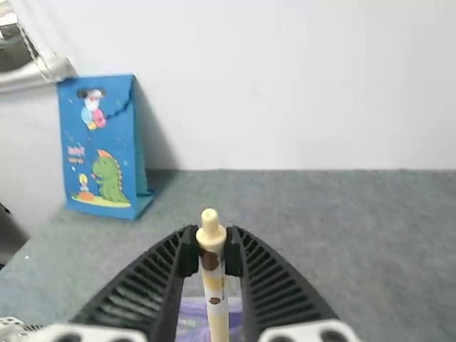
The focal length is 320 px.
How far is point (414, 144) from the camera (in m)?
0.479
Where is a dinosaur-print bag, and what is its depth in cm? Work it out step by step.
Position in the image: (103, 147)
Edge pixels: (99, 76), (111, 216)
Size in the image = sqrt((111 - 99)^2 + (216 - 76)^2) = 141 px
Actual size: about 27.0 cm
Depth = focal length * actual size / size in the image = 320 * 27.0 / 141 = 61.3 cm
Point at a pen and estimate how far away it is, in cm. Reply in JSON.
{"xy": [210, 274], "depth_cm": 12.9}
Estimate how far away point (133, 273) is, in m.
0.092
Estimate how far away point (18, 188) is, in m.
1.105
